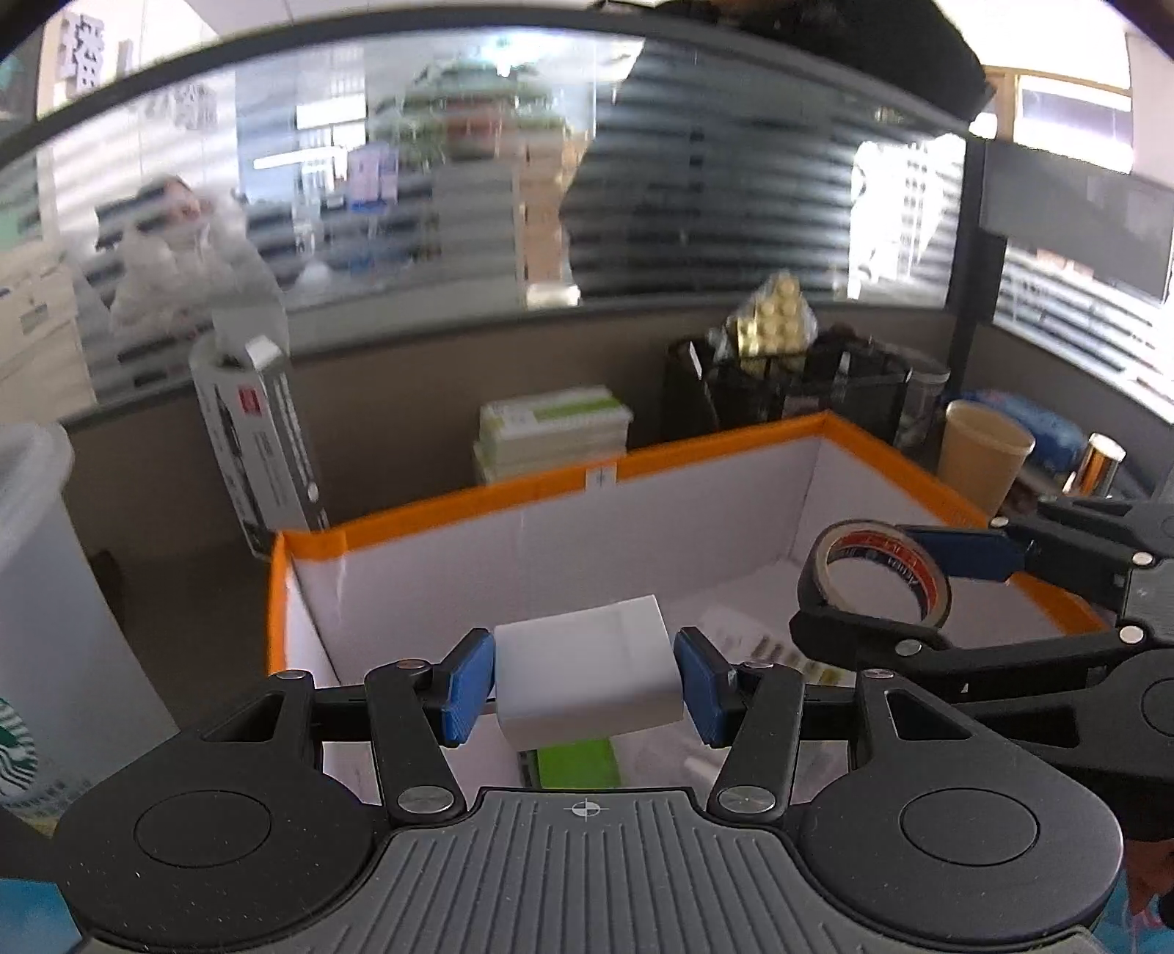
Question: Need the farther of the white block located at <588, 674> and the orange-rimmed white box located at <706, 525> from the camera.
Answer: The orange-rimmed white box.

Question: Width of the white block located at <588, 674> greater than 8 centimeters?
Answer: No.

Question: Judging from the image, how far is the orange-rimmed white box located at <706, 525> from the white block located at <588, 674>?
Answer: 18 centimeters.

